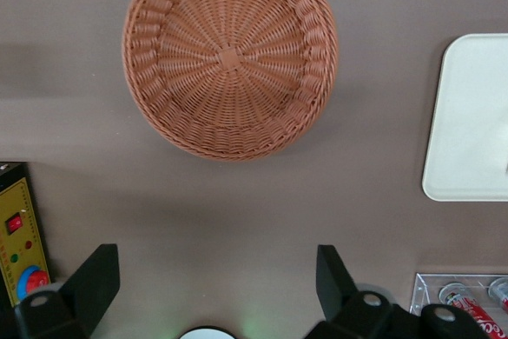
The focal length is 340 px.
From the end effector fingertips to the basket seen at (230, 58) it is thirty-eight centimetres.
